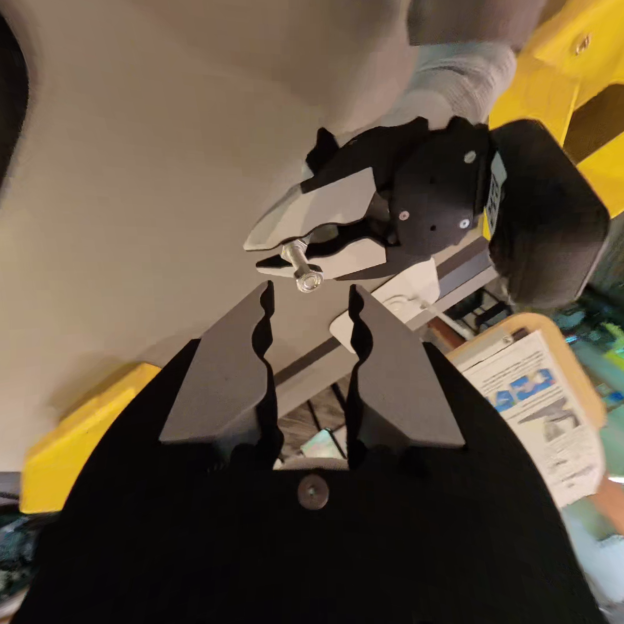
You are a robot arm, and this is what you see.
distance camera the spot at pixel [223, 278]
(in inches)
Somewhere near 13.0 inches.
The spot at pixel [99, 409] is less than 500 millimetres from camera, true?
yep
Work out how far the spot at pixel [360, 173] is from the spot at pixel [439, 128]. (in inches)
Somewhere around 2.3 inches.
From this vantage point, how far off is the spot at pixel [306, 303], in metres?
Close to 0.422 metres.
